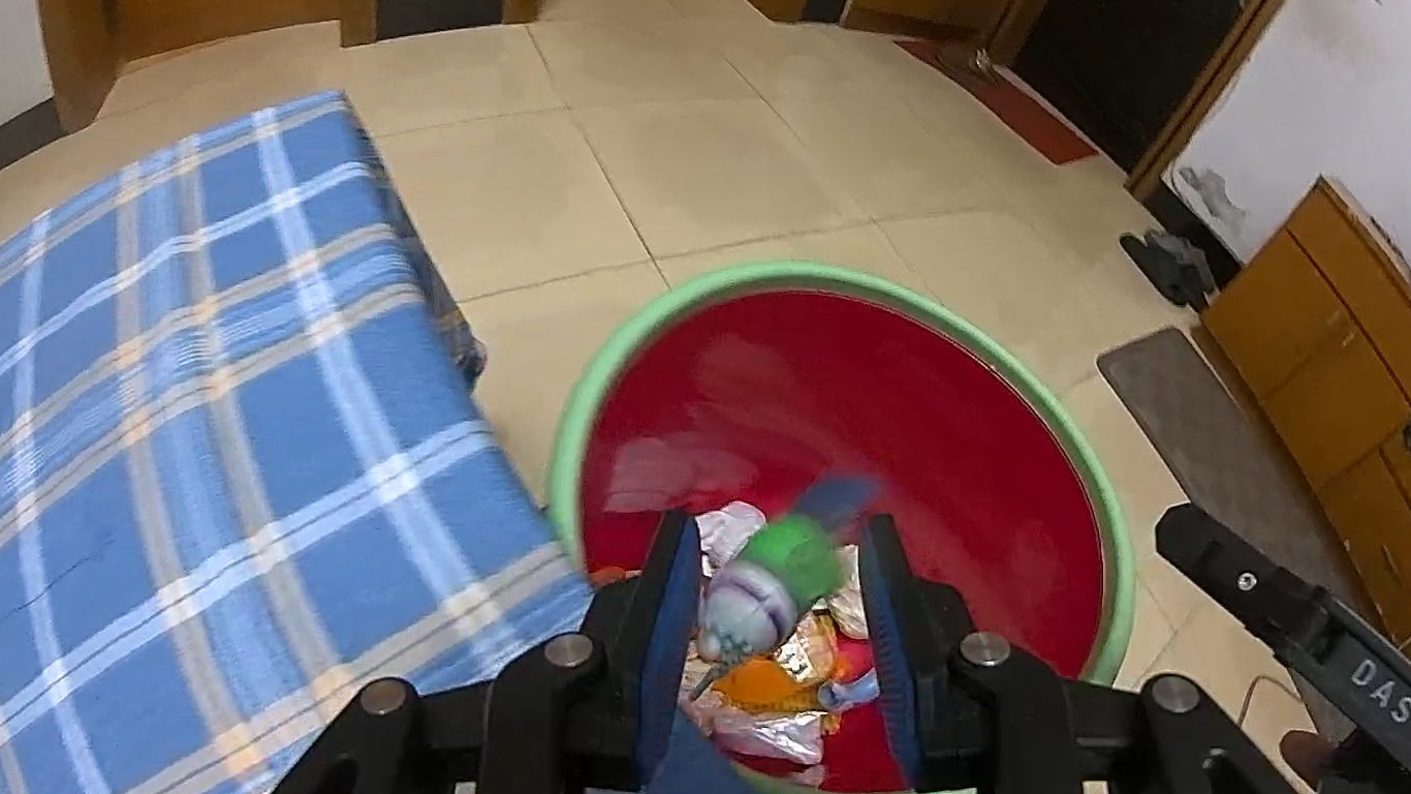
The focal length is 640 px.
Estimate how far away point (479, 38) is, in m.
1.323
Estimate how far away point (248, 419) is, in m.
0.149
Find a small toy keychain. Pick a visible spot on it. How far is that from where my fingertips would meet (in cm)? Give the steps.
Where the fingertips would meet: at (786, 533), depth ≈ 13.1 cm
Small toy keychain: at (786, 568), depth ≈ 11.8 cm
Forward = object depth − fingertip depth = 11.8 − 13.1 = -1.3 cm
Right of the fingertips ≈ 0.0 cm
Down from the fingertips ≈ 0.4 cm
Total distance = √(forward² + right² + down²) = √((-1.3)² + 0.0² + 0.4²) = 1.4 cm
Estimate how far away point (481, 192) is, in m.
1.018
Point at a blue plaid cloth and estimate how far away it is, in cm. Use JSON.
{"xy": [287, 321], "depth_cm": 17.5}
